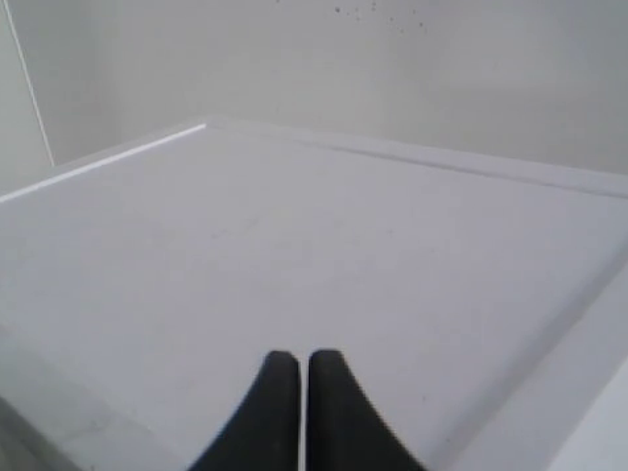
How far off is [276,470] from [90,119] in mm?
881

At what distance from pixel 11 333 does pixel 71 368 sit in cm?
3.7

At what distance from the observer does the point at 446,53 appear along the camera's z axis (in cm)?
54.5

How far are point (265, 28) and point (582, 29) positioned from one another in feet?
0.999

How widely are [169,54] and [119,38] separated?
8.8 cm

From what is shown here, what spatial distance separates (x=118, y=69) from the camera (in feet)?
2.664

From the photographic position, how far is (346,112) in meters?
0.629

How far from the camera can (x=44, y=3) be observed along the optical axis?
2.794 feet

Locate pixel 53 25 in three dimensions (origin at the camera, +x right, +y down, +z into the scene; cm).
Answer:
(-34.3, -27.7, 85.8)

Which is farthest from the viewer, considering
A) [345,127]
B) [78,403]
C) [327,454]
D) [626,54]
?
[345,127]

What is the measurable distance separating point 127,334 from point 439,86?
421 mm

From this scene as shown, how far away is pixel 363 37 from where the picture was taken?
586mm

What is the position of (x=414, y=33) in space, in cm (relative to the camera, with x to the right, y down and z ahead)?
(8.6, -17.3, 55.5)

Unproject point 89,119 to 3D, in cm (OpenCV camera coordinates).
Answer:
(-30.7, -15.9, 88.8)

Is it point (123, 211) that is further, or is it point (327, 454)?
point (123, 211)

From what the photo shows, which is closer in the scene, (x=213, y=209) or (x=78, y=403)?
(x=78, y=403)

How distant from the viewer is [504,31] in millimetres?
510

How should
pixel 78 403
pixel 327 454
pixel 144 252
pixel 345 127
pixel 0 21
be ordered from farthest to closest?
pixel 0 21, pixel 345 127, pixel 144 252, pixel 78 403, pixel 327 454

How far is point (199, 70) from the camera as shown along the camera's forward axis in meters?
0.725

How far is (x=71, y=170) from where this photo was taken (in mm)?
370

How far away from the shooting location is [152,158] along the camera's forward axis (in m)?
0.379

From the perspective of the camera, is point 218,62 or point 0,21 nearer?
point 218,62
